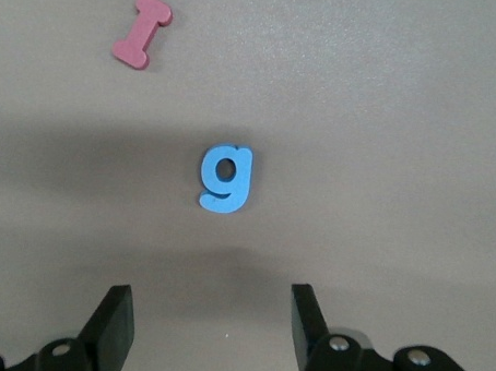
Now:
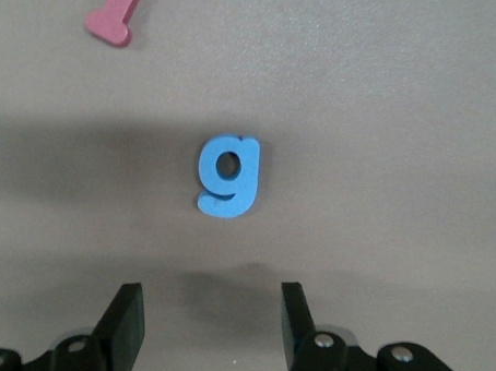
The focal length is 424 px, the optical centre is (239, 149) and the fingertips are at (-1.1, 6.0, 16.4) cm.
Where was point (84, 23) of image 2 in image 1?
[111, 50]
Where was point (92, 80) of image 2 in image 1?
[115, 95]
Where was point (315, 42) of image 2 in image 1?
[301, 69]
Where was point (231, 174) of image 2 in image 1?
[228, 177]
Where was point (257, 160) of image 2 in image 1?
[250, 166]
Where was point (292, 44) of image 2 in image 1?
[282, 70]
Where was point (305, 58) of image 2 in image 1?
[292, 82]
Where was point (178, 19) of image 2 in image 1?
[188, 47]
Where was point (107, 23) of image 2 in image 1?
[130, 50]
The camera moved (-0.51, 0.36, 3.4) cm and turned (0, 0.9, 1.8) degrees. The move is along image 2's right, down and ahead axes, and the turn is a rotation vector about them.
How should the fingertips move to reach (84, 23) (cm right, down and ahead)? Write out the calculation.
Match in image 1: (111, 50)
Lens distortion: small
With the camera's turn undone = (111, 50) rotated by (0, -0.9, -1.8) degrees = (101, 54)
Disparity in y = 54 − 23 = 31 px
Pixels from centre = 54 − 149 = -95 px
Depth = (focal length × move down − pixels from centre × move ahead) ÷ disparity = (424 × 0.36 − (-95) × 3.4) ÷ 31 = (152.64 − (-323)) ÷ 31 = 475.64 ÷ 31 = 15.3 cm
Right of the camera = (x − centre x) × depth ÷ focal length = (84 − 239) × 15.3 ÷ 424 = -5.6 cm
Down from the camera = (y − centre y) × depth ÷ focal length = (23 − 149) × 15.3 ÷ 424 = -4.5 cm
Offset = (right, down, depth) − fingertips = (-5.6, -4.5, 15.3) − (-1.1, 6.0, 16.4) = (-4.5, -10.5, -1.1) cm
Between the fingers? no
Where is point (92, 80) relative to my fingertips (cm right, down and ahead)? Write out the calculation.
Match in image 1: (115, 95)
Lens distortion: small
With the camera's turn undone = (115, 95) rotated by (0, -0.9, -1.8) degrees = (106, 99)
Disparity in y = 99 − 80 = 19 px
Pixels from centre = 99 − 149 = -50 px
Depth = (focal length × move down − pixels from centre × move ahead) ÷ disparity = (424 × 0.36 − (-50) × 3.4) ÷ 19 = (152.64 − (-170)) ÷ 19 = 322.64 ÷ 19 = 17.0 cm
Right of the camera = (x − centre x) × depth ÷ focal length = (92 − 239) × 17.0 ÷ 424 = -5.9 cm
Down from the camera = (y − centre y) × depth ÷ focal length = (80 − 149) × 17.0 ÷ 424 = -2.8 cm
Offset = (right, down, depth) − fingertips = (-5.9, -2.8, 17.0) − (-1.1, 6.0, 16.4) = (-4.8, -8.8, 0.6) cm
Between the fingers? no
